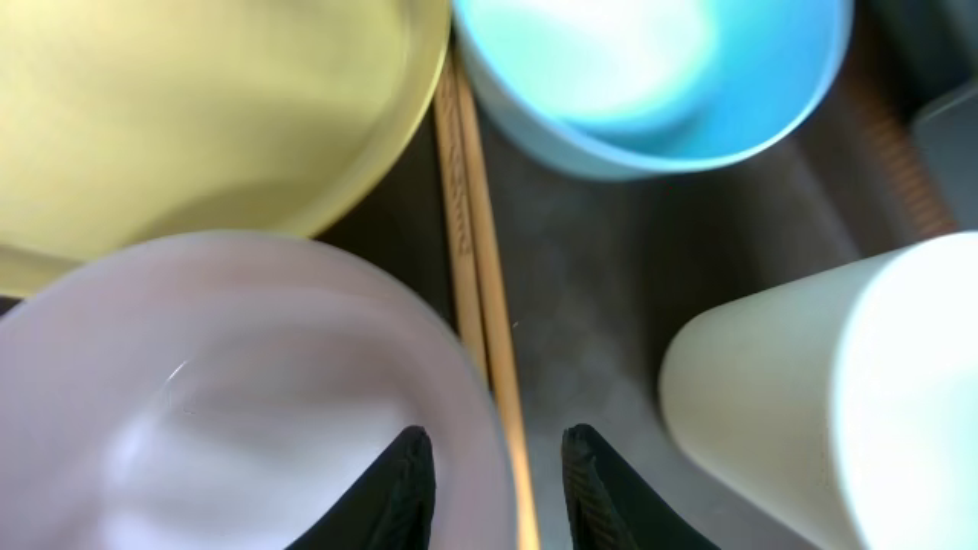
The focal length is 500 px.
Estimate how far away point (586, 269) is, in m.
0.17
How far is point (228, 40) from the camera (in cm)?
15.3
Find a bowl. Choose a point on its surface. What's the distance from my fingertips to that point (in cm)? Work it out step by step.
Where the fingertips would meet: pixel (487, 451), depth ~ 9.5 cm
Bowl: pixel (636, 89), depth ~ 17.6 cm
Ahead = object depth - fingertip depth = 17.6 - 9.5 = 8.1 cm
Right of the fingertips ~ 5.2 cm
Down from the fingertips ~ -10.0 cm
Distance = sqrt(ahead**2 + right**2 + down**2) = sqrt(8.1**2 + 5.2**2 + (-10.0)**2) = 13.9 cm
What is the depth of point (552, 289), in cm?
16.5
